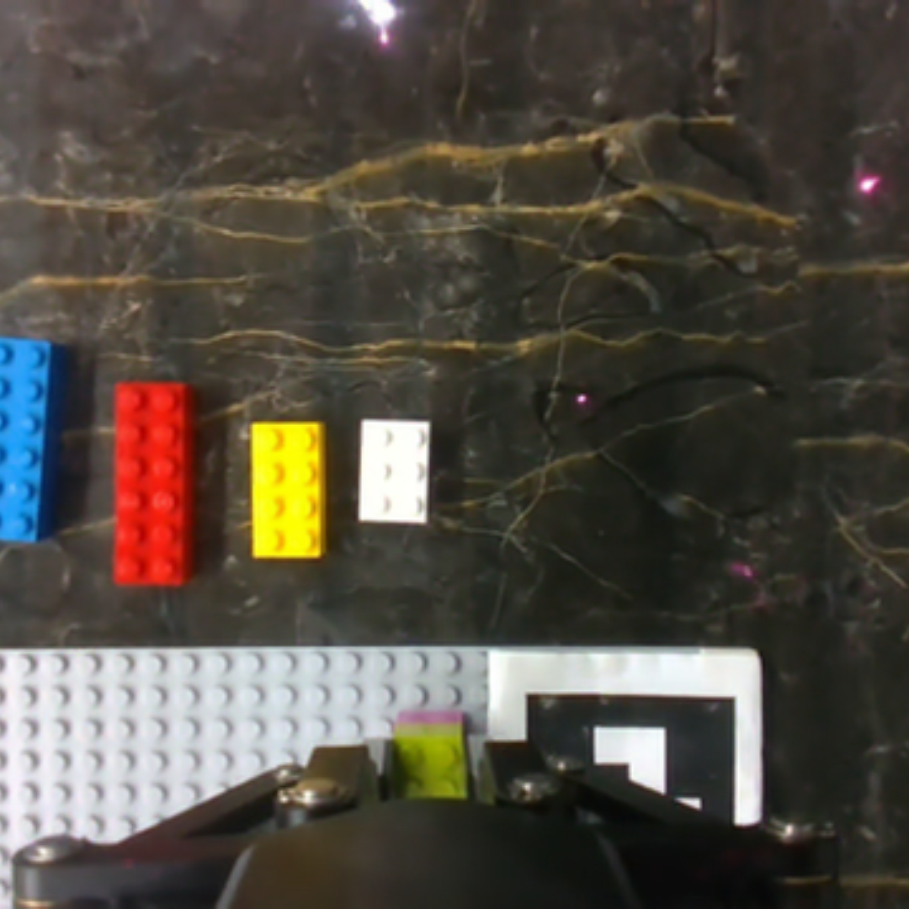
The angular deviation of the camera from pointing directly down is 3 degrees.
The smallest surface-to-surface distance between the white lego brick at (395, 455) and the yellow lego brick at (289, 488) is 0.3 inches.
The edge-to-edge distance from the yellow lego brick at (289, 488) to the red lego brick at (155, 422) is 0.6 inches.
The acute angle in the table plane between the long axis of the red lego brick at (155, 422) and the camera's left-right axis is 89 degrees.
